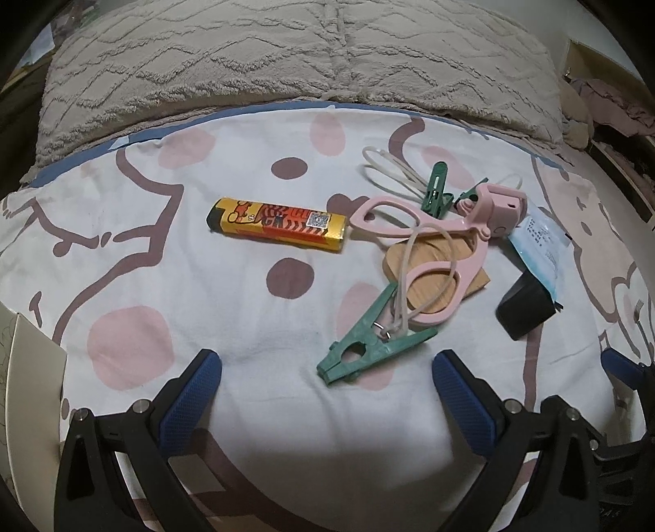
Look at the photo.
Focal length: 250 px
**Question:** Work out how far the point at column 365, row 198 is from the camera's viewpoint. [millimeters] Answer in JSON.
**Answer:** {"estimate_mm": 147}

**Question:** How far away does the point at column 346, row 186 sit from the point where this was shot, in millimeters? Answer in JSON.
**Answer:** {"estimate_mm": 152}

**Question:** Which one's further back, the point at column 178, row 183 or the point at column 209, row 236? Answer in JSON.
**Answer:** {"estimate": "point at column 178, row 183"}

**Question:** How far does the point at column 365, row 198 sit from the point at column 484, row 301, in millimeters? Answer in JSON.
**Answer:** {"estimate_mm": 92}

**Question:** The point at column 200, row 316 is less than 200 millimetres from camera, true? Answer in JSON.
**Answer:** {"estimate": true}

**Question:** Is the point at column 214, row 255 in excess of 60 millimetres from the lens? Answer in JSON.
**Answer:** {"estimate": true}

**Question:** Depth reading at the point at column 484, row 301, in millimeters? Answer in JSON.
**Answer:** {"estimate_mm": 116}

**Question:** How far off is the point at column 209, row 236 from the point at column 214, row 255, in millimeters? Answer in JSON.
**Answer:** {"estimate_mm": 15}

